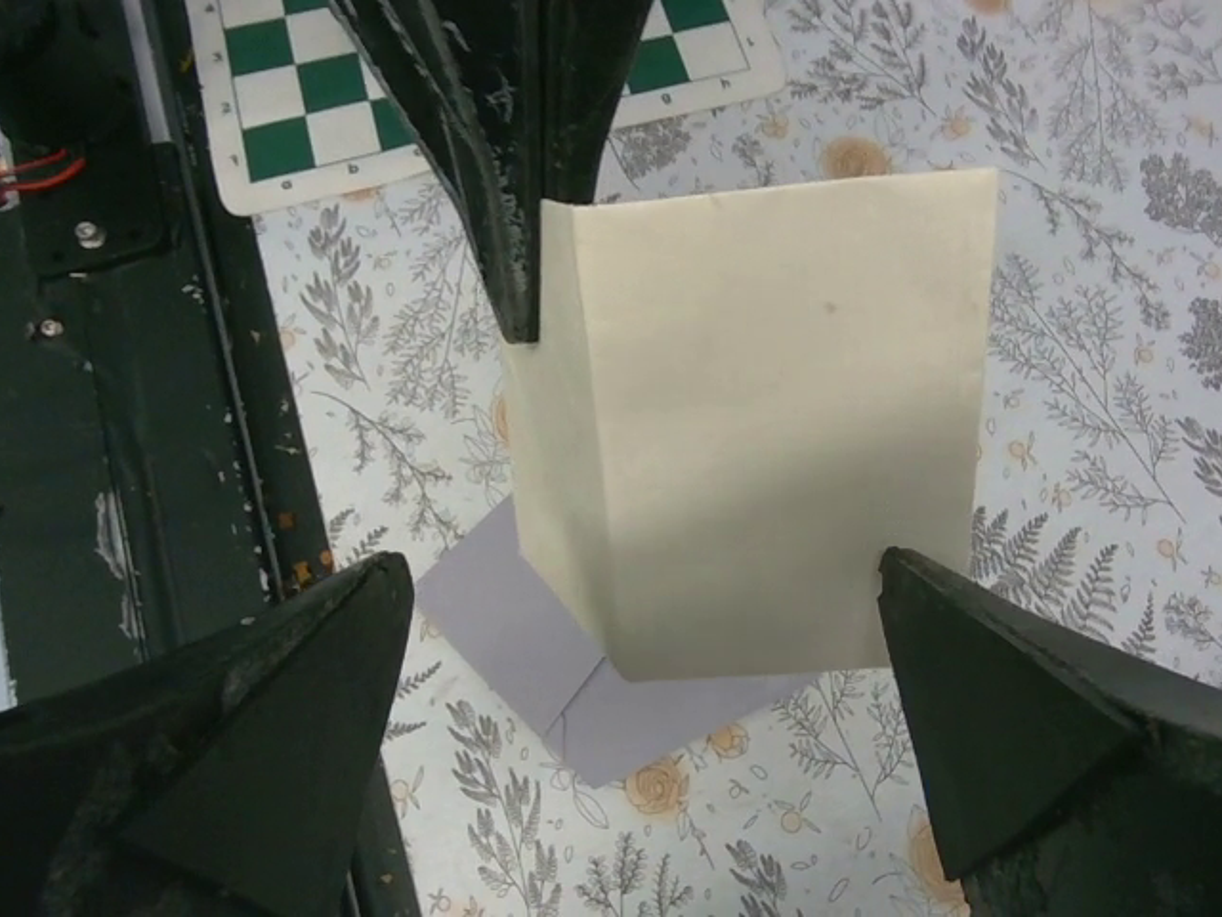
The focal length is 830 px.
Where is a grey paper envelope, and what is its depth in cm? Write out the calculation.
Location: (608, 721)
Edge pixels: (428, 571), (706, 735)
Size in the image = sqrt((706 - 428)**2 + (735 - 571)**2) = 323 px
Real size ~ 15.3 cm
Depth = focal length * real size / size in the image = 830 * 15.3 / 323 = 39.3 cm
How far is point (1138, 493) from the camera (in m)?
0.425
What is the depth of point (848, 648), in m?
0.158
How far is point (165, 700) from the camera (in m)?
0.081
